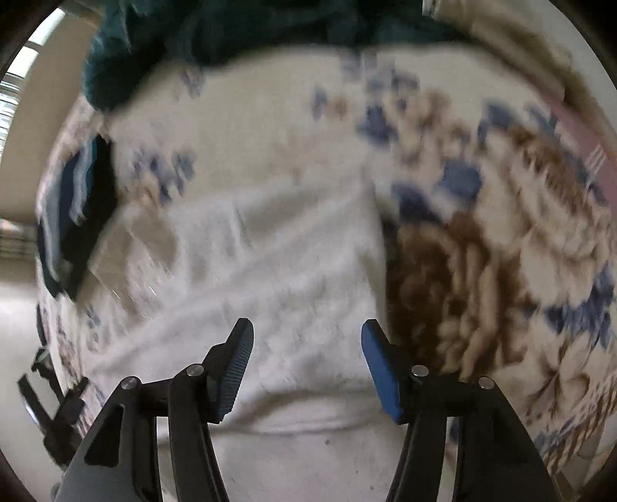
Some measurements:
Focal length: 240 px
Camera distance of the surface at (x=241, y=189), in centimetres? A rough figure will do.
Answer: I'd estimate 22 centimetres.
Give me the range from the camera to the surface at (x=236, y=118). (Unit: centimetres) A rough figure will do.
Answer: The camera is 23 centimetres from the surface at (x=236, y=118).
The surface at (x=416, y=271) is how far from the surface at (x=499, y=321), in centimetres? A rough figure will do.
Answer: Just about 9 centimetres.
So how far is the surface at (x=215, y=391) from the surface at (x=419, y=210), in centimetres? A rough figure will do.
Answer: ~18 centimetres
